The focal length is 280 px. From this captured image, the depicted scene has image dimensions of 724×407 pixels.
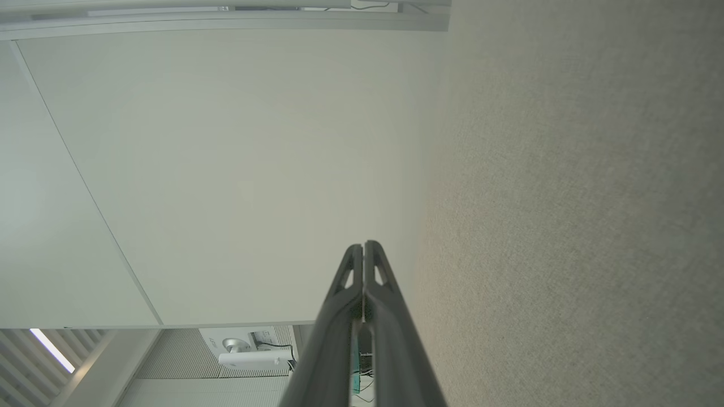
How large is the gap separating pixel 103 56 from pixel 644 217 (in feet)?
2.880

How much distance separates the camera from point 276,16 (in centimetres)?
57.9

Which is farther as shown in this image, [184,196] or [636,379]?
[184,196]

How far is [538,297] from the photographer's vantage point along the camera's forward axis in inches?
7.35

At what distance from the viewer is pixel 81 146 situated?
0.655 metres

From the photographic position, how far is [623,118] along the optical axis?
0.129 meters

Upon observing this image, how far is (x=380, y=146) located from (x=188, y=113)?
466 mm

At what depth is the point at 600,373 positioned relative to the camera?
0.143 metres

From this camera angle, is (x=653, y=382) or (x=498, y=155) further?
(x=498, y=155)

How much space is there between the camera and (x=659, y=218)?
0.116 m

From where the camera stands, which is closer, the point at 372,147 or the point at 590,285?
the point at 590,285

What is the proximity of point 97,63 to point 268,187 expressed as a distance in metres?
0.451

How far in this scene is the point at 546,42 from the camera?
0.175m

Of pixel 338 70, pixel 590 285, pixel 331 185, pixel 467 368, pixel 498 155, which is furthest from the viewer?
pixel 331 185

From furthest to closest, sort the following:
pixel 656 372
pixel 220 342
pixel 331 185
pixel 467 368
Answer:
1. pixel 220 342
2. pixel 331 185
3. pixel 467 368
4. pixel 656 372

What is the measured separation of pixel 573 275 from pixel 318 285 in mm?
813

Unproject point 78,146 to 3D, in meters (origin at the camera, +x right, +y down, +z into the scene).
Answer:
(-0.691, -0.136, 0.653)

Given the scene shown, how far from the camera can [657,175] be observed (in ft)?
0.381

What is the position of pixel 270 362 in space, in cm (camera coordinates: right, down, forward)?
(-45.7, 80.6, 138.8)

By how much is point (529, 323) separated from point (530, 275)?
3.5 cm

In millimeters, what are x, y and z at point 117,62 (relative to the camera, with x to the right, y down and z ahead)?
(-526, -302, 580)

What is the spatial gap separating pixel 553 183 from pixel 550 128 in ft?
0.115

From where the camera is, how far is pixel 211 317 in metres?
0.925
